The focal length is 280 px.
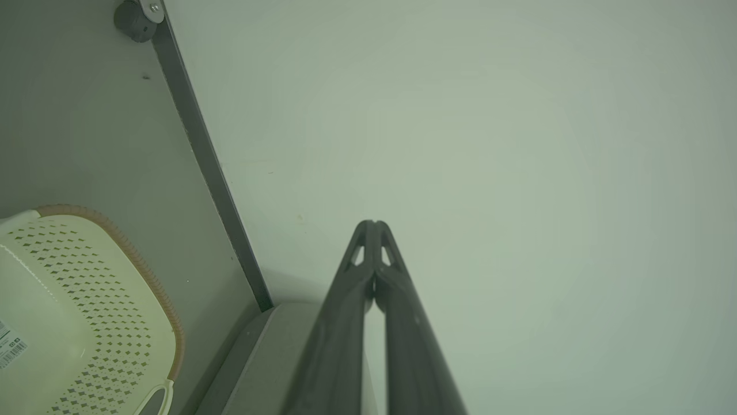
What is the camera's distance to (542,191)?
0.595 metres

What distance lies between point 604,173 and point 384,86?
1.578 feet

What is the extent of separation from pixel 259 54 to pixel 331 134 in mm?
198

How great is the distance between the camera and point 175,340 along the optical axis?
41.2 centimetres

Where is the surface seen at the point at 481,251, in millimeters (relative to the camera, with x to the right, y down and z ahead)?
(276, 81, 690)

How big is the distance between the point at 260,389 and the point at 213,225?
401 millimetres

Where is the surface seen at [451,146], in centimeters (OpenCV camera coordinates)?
(16.8, -15.0, 57.3)

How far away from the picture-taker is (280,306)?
80.5cm

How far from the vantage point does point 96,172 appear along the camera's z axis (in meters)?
0.426

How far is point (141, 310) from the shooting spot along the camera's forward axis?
0.385m

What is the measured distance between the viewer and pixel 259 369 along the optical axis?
0.627 metres

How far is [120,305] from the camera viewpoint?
381 millimetres

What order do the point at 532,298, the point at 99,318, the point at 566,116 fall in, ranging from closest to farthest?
1. the point at 99,318
2. the point at 566,116
3. the point at 532,298

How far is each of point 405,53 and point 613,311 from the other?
0.838 metres

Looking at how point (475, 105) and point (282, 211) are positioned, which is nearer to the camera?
point (475, 105)

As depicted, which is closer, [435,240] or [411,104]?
[411,104]

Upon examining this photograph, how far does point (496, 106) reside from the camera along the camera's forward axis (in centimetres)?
52.6

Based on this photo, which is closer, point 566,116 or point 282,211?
point 566,116

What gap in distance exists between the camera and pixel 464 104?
0.531m

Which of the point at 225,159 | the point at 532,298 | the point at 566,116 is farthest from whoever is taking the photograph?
the point at 532,298

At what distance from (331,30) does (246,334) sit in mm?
742

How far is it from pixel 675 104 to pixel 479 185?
1.217 feet

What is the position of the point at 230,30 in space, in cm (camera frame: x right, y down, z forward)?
(-25.9, -35.1, 50.0)
